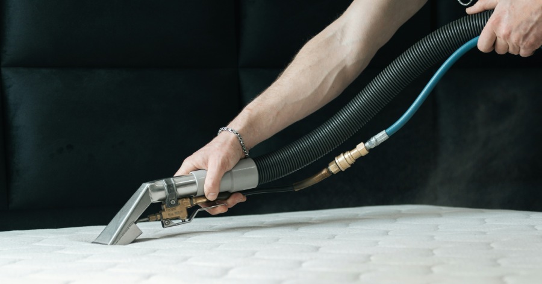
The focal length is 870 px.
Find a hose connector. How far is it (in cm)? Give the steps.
Position in the image: (347, 158)
Opposite edges: (329, 170), (366, 147)
Apparent span = √((366 - 329)² + (170 - 147)²) = 44 px
Actual span ≈ 7.3 cm
Distance from the camera = focal length · actual span / apparent span = 870 · 7.3 / 44 = 144.3 cm
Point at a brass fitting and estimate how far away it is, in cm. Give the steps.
Position in the image: (177, 209)
Opposite edges: (149, 220), (206, 198)
Apparent span = √((206 - 149)² + (220 - 198)²) = 61 px
Actual span ≈ 9.8 cm
Distance from the camera = focal length · actual span / apparent span = 870 · 9.8 / 61 = 139.8 cm
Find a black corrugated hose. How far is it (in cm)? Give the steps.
Position in the image: (371, 99)
Opposite edges: (259, 184), (492, 10)
Apparent span = √((492 - 259)² + (184 - 10)²) = 291 px
Actual span ≈ 48.8 cm
Distance from the camera = focal length · actual span / apparent span = 870 · 48.8 / 291 = 145.9 cm
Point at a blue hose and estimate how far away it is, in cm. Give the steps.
Position in the image: (430, 86)
Opposite edges: (388, 135), (476, 37)
Apparent span = √((476 - 388)² + (135 - 37)²) = 132 px
Actual span ≈ 22.5 cm
Distance from the camera = focal length · actual span / apparent span = 870 · 22.5 / 132 = 148.3 cm
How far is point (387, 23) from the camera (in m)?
1.56
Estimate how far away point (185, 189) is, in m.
1.35
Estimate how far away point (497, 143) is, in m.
1.73
